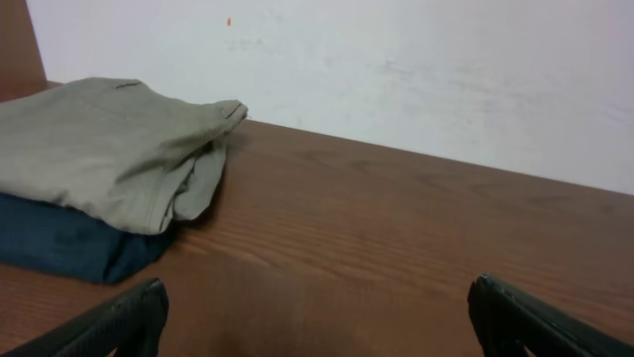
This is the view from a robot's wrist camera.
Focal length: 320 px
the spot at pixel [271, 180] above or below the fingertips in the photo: Above.
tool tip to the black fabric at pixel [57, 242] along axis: 143 millimetres.
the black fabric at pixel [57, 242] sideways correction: Left: 217 millimetres.
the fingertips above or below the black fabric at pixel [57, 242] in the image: Below.
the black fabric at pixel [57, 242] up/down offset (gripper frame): Down: 91 millimetres.
